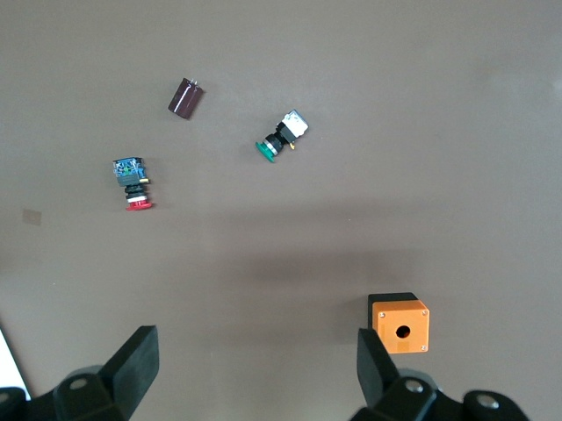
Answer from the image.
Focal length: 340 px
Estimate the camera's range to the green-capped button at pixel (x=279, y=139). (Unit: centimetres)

around 49.6 cm

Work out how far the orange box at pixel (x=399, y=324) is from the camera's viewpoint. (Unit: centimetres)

around 51.0 cm

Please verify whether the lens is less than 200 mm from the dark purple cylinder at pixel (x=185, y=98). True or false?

false

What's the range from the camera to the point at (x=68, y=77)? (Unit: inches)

around 19.8 in

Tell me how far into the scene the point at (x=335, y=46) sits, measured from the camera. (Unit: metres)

around 0.495 m

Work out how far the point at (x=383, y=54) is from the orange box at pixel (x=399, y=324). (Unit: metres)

around 0.402 m

